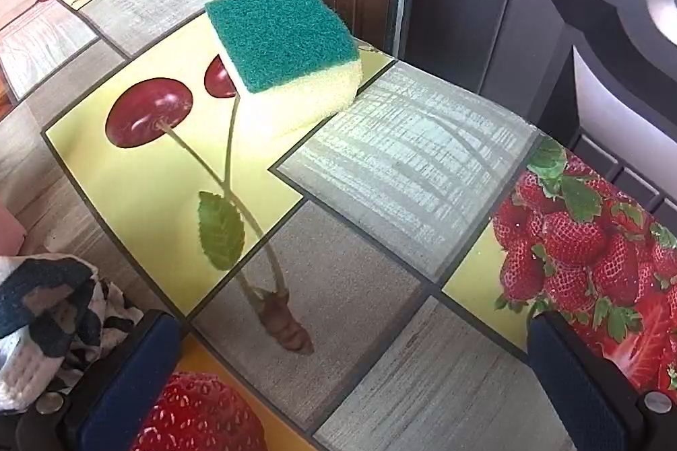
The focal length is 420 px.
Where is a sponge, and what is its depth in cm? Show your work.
Location: (289, 55)
Endpoints: (229, 72), (350, 35)
Size in pixels = sqrt((350 - 229)**2 + (72 - 35)**2) = 127 px
True size ~ 4.2 cm
Distance from the camera = focal length * true size / size in pixels = 420 * 4.2 / 127 = 13.9 cm
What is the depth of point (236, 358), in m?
0.107
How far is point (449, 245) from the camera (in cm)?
12.3
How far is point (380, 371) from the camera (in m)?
0.105
